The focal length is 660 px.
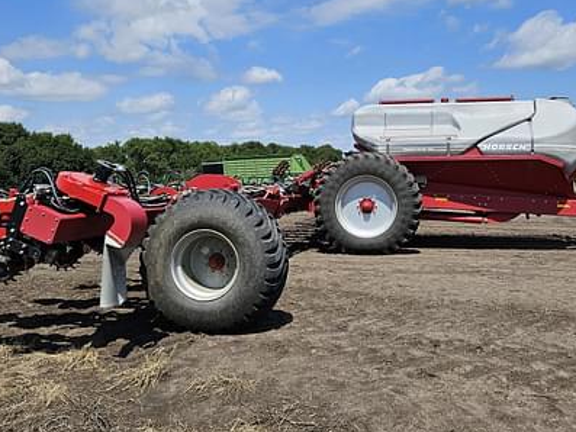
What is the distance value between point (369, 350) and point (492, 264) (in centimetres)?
421

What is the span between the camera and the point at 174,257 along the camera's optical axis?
4.84 meters

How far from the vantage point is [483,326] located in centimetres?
496

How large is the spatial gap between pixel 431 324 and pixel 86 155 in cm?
5235

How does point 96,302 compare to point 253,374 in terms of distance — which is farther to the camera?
point 96,302

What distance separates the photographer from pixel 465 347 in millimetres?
4440

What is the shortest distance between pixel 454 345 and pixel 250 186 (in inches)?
213

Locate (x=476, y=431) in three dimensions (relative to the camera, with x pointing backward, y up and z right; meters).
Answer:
(-3.09, -1.01, 0.89)

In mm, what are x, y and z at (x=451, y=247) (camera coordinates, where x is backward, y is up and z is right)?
(-10206, -488, 2556)

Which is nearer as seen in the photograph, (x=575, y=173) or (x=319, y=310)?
(x=319, y=310)

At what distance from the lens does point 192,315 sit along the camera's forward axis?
4778mm

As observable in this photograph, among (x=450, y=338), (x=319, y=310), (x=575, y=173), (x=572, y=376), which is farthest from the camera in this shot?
(x=575, y=173)

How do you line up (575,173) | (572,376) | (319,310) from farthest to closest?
(575,173)
(319,310)
(572,376)

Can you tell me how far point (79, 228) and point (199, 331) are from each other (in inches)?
44.4

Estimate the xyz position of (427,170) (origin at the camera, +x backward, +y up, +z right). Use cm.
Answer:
(-1009, 70, 215)

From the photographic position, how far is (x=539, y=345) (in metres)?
4.44

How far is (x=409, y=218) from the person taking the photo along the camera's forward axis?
9229 millimetres

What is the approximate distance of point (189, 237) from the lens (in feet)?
15.8

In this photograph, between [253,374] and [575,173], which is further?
[575,173]

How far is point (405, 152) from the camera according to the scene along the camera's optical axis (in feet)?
32.9

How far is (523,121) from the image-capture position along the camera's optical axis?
9514 mm

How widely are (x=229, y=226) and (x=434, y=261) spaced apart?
177 inches

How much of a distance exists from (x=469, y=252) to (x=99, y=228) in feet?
19.3
